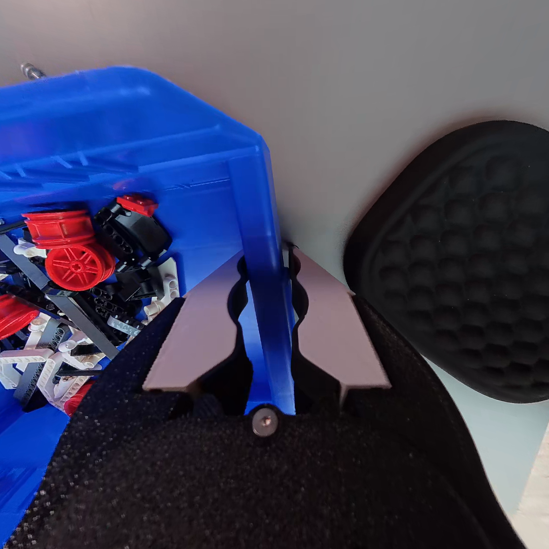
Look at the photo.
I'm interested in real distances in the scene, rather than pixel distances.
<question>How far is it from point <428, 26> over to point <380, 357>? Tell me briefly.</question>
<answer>Somewhere around 6.1 inches.</answer>
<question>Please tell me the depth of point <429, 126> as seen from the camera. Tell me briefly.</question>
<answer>Maybe 4.9 inches.</answer>
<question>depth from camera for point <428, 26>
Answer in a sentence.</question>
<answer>I'd estimate 4.3 inches.</answer>
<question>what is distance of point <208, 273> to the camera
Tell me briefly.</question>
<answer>Around 6.6 inches.</answer>
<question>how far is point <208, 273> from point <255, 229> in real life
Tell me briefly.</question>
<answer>About 3.0 inches, straight-line.</answer>
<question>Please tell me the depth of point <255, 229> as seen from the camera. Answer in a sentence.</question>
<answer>That's 4.2 inches.</answer>
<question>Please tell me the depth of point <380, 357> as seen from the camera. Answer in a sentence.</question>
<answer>It's about 2.8 inches away.</answer>
